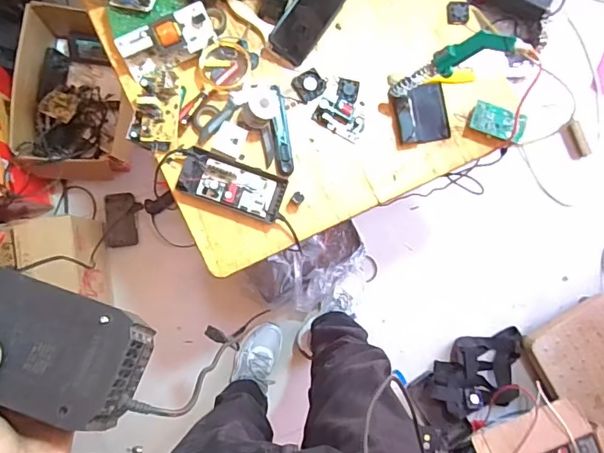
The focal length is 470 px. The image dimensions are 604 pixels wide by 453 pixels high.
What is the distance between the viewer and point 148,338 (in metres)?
0.436

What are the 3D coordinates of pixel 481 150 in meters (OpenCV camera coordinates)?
(0.328, -0.139, 0.877)

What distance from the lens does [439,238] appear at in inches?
54.95

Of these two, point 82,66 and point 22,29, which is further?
point 82,66

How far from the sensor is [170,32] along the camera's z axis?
78.0cm

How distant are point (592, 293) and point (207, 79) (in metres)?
1.274

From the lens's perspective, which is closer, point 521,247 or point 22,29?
point 22,29

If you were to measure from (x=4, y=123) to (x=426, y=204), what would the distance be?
44.82 inches

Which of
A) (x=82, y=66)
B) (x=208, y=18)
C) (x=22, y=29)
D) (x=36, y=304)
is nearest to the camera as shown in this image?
(x=36, y=304)

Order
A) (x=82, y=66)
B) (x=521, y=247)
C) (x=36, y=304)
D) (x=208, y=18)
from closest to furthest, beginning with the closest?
(x=36, y=304) → (x=208, y=18) → (x=82, y=66) → (x=521, y=247)

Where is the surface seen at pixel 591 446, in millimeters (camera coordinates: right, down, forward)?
(731, 556, 1217)

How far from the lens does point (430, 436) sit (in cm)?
130.7

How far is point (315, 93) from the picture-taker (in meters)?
0.854

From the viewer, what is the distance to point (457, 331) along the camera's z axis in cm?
137.2

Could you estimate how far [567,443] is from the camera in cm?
121.4

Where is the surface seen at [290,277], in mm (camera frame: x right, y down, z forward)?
(-30, 136, 1267)

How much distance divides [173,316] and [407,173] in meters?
0.785

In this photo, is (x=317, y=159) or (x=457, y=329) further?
(x=457, y=329)

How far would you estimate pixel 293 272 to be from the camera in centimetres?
126.9

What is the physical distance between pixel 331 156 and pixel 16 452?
25.23 inches

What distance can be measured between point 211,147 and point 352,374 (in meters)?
0.456

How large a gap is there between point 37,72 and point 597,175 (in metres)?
1.603

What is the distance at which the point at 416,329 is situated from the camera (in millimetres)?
1381
